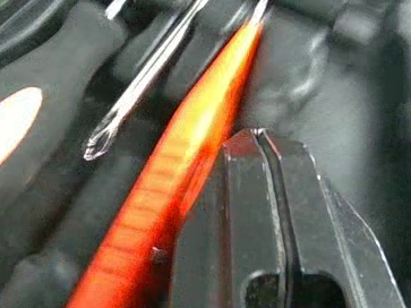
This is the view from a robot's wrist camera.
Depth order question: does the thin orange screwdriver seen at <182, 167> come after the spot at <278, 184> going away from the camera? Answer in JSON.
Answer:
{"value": true}
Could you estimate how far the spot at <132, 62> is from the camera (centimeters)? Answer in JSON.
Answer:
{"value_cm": 13.2}
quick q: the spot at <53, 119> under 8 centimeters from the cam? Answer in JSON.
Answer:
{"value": false}
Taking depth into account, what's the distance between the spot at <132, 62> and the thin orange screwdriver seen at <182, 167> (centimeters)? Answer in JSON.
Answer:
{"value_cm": 4.8}
